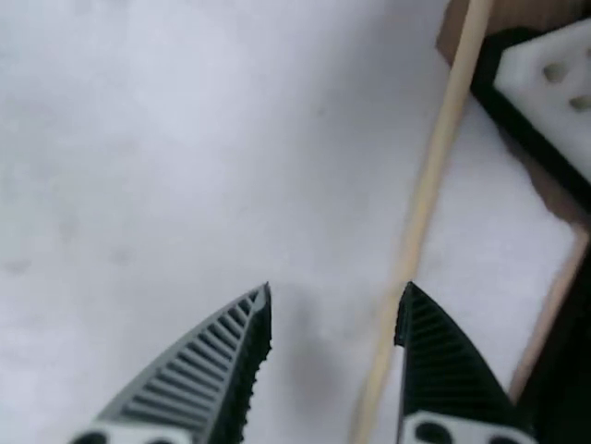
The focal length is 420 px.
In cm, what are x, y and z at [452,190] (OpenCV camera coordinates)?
(5.0, -1.1, 13.4)

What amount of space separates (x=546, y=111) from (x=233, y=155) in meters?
0.093

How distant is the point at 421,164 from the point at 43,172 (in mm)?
123

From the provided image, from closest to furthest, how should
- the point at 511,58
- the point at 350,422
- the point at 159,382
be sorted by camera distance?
the point at 159,382 → the point at 511,58 → the point at 350,422

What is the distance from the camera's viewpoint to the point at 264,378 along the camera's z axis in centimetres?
15.7

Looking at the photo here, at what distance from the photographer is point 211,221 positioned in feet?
0.461

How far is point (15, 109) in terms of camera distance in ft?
0.433

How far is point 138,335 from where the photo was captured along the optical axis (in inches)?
6.10

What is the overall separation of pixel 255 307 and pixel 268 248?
3.3 cm

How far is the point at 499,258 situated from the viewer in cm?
14.0

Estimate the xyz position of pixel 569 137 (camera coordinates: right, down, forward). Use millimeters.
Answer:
(79, -25, 121)

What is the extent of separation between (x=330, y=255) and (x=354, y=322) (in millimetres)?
27

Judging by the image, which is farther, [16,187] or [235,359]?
[16,187]

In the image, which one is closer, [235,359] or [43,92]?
[235,359]

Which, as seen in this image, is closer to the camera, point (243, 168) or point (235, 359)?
point (235, 359)

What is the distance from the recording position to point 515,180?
0.133 metres

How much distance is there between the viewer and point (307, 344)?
153mm

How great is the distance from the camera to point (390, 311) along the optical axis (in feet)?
0.482

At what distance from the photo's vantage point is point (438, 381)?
0.088 m

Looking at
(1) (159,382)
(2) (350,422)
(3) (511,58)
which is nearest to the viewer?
(1) (159,382)

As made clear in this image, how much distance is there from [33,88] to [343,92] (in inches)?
3.78

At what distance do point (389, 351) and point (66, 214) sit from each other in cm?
12.2

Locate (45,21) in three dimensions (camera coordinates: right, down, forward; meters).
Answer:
(-0.075, -0.060, 0.125)
